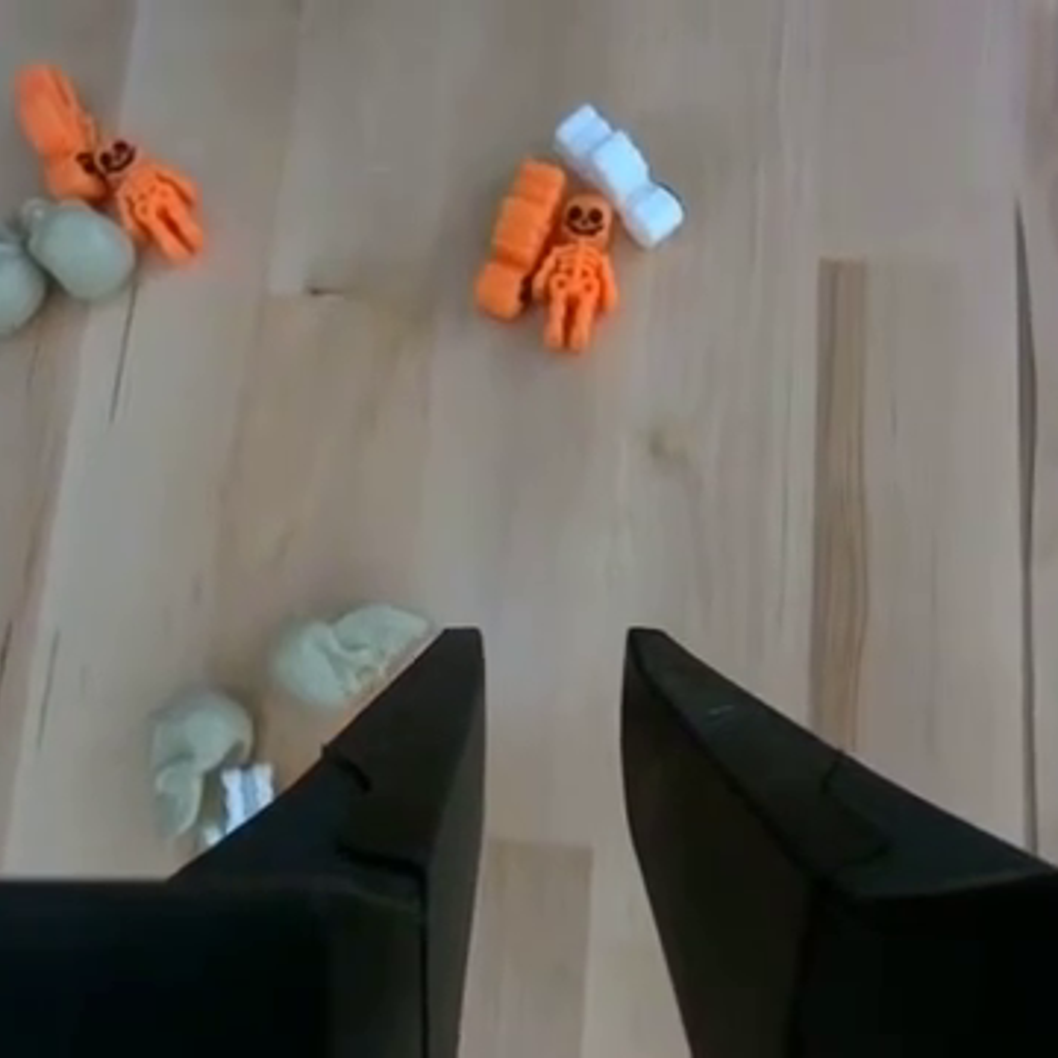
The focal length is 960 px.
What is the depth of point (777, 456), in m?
0.213
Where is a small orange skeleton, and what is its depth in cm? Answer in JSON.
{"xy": [95, 171], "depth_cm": 23.6}
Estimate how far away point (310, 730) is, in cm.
21.3
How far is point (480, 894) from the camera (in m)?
0.204
